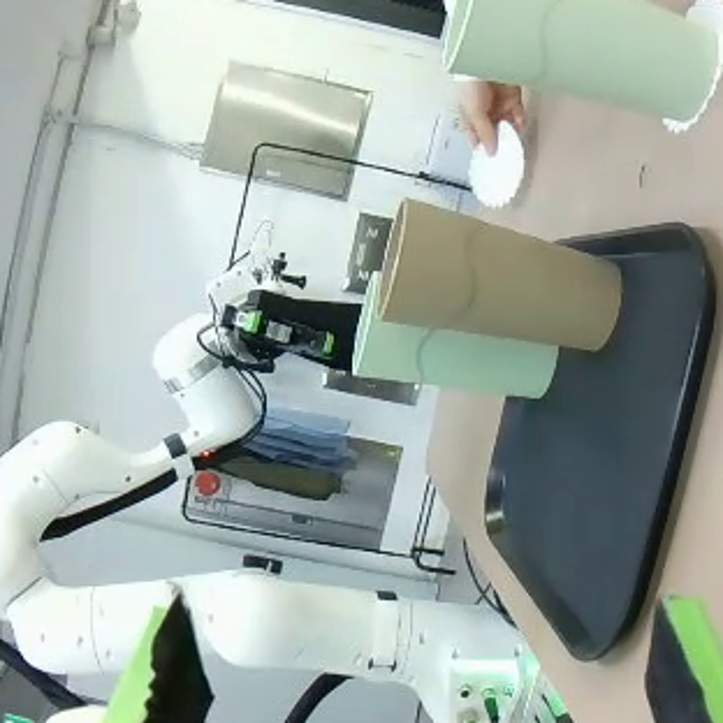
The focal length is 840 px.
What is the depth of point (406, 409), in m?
4.37
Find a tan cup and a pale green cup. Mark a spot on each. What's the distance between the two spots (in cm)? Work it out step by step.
Tan cup: at (462, 272), depth ≈ 53.1 cm
Pale green cup: at (538, 26), depth ≈ 44.6 cm
Offset across the image ≈ 13.8 cm
Depth offset = 53.1 − 44.6 = 8.5 cm
Total distance = √(offset across the image² + depth offset²) = √(13.8² + 8.5²) = 16.2 cm
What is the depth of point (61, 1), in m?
3.46
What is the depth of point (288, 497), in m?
4.30
